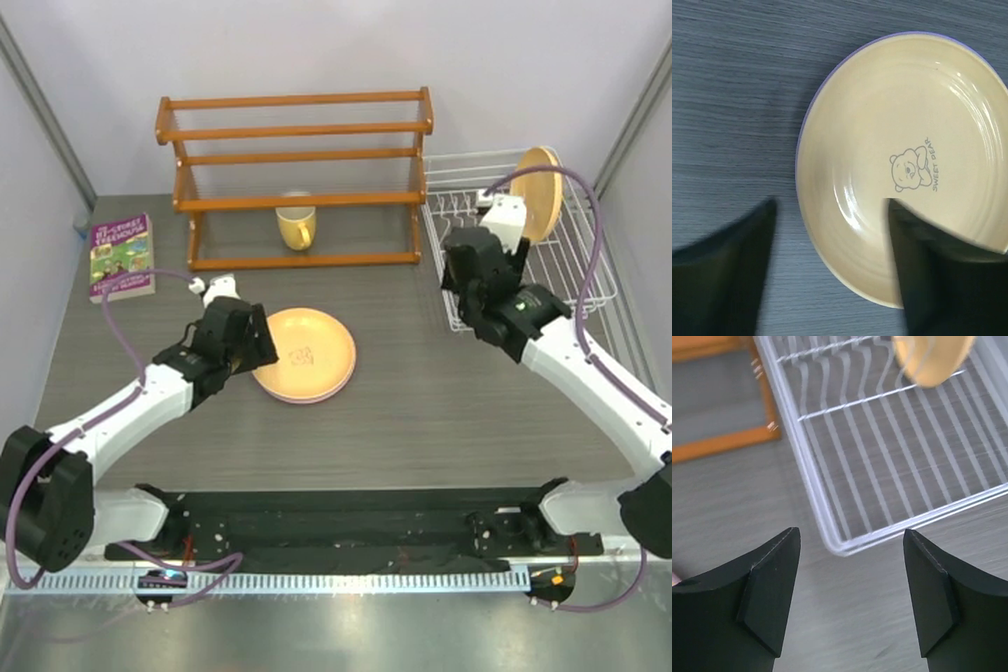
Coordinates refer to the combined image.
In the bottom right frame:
Need depth of the orange-yellow plate @ (936, 360) from the camera. 371 mm
Need depth of point (925, 571) from the camera. 105 mm
Need depth of point (806, 518) from the camera. 388 mm
Need depth of point (998, 481) from the camera. 396 mm
